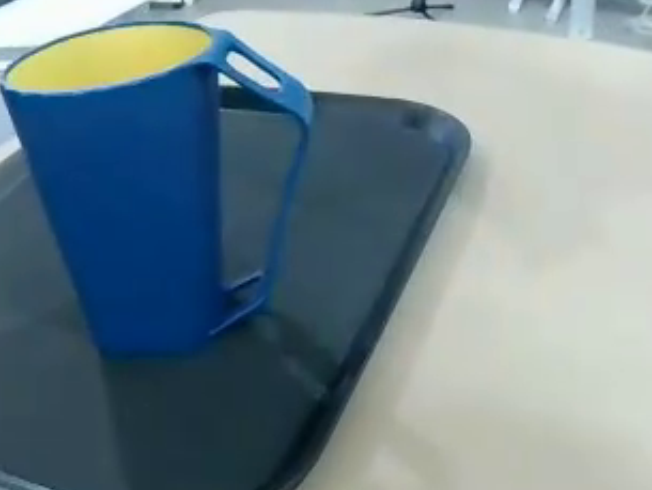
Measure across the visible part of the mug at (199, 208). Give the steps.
True span ≈ 12.9 cm
Opposite edges: (130, 24), (241, 320)
Span in pixels = √((241 - 130)² + (320 - 24)²) = 316 px
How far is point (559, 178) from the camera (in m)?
0.41
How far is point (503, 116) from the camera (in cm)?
47.5
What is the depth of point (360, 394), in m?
0.29
